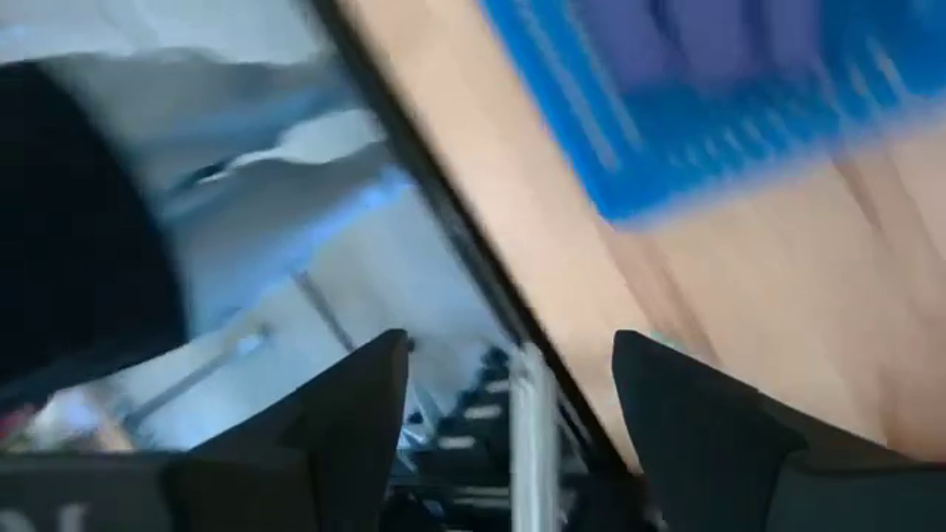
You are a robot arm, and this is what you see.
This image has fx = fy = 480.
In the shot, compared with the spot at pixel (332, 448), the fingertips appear higher.
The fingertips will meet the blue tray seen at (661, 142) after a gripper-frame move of 65 millimetres to the right, 33 millimetres up and 99 millimetres forward.
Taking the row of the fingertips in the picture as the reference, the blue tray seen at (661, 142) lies above it.
